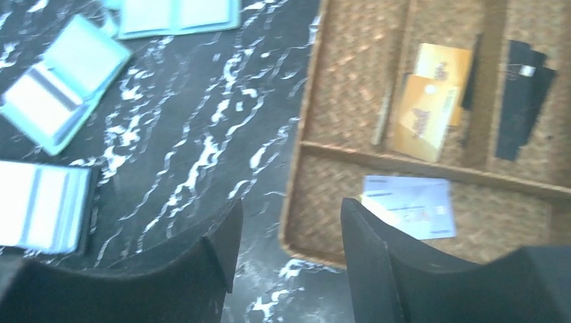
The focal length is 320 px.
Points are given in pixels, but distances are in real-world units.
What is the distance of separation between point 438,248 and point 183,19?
387mm

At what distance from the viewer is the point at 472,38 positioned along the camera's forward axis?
13.30 inches

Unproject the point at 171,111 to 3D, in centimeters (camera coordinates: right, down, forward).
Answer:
(-13.5, -5.9, 38.5)

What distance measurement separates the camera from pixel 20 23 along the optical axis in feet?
1.44

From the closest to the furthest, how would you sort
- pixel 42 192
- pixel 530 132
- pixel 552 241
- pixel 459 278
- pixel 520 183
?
pixel 459 278 < pixel 520 183 < pixel 552 241 < pixel 530 132 < pixel 42 192

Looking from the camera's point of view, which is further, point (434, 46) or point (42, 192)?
point (42, 192)

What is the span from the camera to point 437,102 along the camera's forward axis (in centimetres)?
33.2

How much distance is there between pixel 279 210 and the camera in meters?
0.35

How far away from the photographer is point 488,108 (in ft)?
0.94

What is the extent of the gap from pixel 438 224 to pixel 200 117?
285mm

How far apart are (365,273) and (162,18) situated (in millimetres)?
402

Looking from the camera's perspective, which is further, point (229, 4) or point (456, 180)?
point (229, 4)

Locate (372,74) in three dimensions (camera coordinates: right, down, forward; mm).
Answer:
(96, -97, 351)

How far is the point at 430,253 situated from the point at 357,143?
0.27m

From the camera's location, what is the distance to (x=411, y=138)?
0.33m

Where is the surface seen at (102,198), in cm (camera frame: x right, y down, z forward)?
(-21.7, 4.4, 38.4)

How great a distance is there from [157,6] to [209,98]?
13.8 cm

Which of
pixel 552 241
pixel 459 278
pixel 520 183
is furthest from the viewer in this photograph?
pixel 552 241

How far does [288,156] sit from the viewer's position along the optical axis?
35.5cm

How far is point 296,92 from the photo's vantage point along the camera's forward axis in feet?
1.19

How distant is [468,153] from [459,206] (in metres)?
0.05

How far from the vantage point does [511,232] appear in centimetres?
30.6

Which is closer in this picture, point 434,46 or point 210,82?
point 434,46
